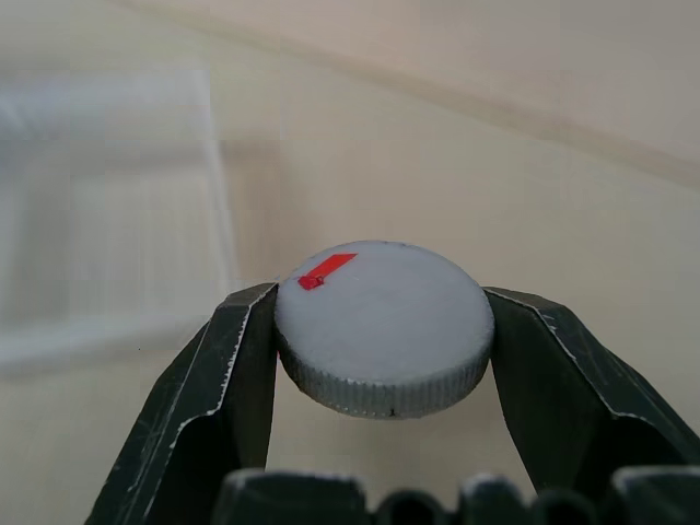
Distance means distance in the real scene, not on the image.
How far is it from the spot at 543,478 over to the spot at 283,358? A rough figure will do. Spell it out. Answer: Five centimetres.
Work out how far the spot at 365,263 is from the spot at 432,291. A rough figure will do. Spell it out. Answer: Two centimetres.
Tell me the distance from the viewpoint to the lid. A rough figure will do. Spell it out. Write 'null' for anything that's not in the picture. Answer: Nine centimetres.
